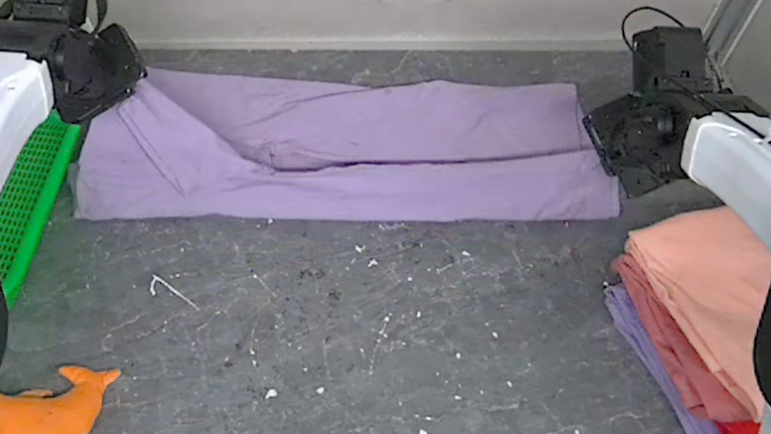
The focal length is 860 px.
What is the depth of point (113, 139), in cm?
100.4
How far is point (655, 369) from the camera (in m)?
0.913
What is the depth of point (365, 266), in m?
1.010
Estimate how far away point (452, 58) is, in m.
1.218
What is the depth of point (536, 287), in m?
0.994
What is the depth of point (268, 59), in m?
1.220
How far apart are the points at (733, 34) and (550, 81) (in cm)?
28.0
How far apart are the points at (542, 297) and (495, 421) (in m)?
0.162
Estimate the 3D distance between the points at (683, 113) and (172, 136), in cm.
54.6
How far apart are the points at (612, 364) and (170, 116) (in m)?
0.560
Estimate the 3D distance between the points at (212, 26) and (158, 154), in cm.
30.0
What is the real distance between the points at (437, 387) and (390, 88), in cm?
40.9
